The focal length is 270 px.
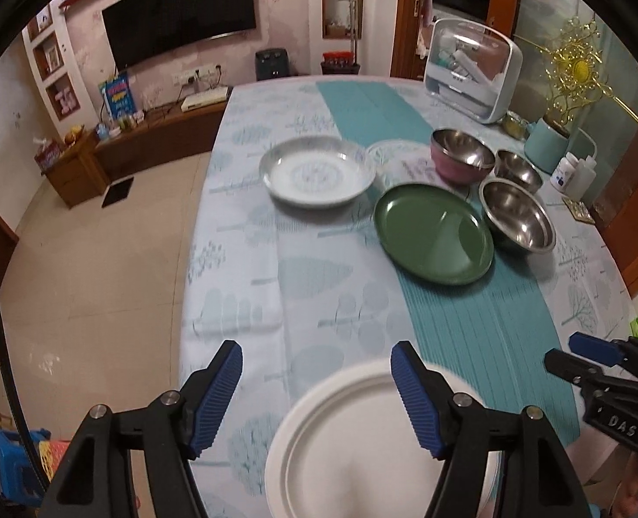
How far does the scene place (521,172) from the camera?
1.321ft

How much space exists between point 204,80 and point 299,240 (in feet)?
6.641

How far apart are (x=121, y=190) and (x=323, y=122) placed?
186.8cm

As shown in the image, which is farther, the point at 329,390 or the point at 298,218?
the point at 298,218

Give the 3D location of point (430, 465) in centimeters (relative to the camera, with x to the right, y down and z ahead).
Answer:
(11.0, 19.7, 18.4)

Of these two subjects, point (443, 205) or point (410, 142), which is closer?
point (443, 205)

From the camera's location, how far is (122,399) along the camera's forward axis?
817 millimetres

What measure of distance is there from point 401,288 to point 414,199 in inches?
5.83

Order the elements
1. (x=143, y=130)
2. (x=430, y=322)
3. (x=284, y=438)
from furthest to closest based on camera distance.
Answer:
(x=143, y=130), (x=430, y=322), (x=284, y=438)

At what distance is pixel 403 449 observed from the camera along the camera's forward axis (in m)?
0.197

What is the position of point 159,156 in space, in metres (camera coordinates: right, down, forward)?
(-1.194, -0.796, 1.657)

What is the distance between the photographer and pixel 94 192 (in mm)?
1569

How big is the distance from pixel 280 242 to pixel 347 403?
0.207 meters

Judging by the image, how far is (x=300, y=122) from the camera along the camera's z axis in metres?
0.524

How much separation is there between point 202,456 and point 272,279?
0.212m

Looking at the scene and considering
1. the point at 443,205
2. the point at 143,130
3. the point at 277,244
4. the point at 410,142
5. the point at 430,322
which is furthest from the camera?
the point at 143,130

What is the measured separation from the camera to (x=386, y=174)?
0.420 metres

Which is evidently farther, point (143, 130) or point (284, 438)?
point (143, 130)

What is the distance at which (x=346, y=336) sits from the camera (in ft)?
0.877

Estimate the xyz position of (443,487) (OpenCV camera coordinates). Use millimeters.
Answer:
(29, 52, 40)

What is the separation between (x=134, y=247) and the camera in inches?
50.25

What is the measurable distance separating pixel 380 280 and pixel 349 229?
84 mm

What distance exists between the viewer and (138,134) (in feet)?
4.762
